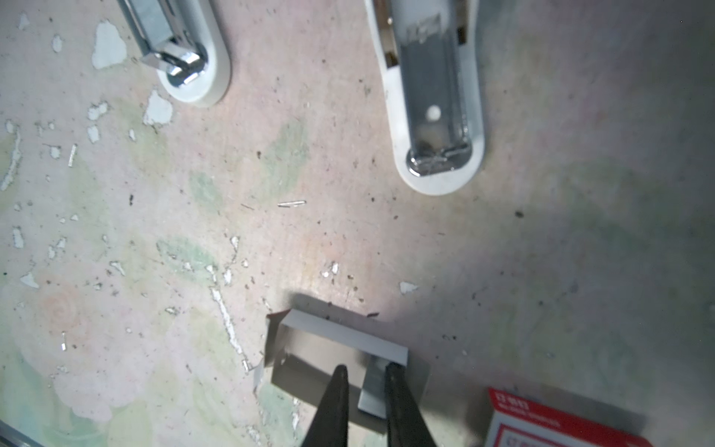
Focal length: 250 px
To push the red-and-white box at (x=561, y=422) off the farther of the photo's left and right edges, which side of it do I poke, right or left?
right
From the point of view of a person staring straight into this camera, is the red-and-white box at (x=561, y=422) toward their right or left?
left
